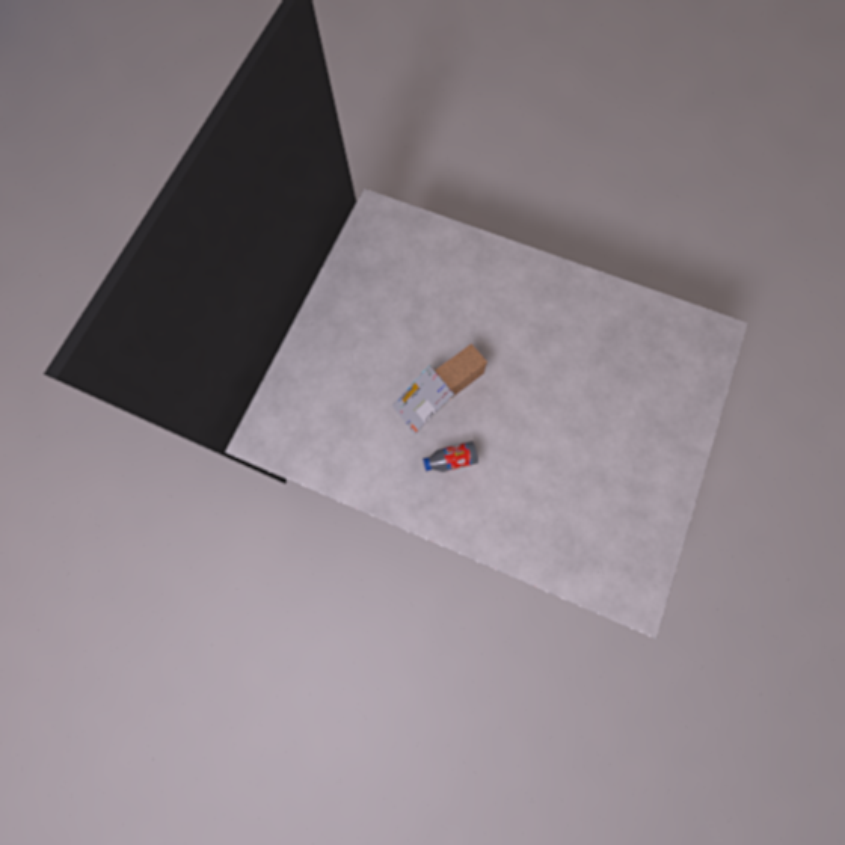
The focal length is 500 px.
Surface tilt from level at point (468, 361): 0°
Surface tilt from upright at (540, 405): 90°
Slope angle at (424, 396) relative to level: 36°
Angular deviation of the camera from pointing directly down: 15°
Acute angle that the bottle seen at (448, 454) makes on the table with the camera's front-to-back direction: 81°
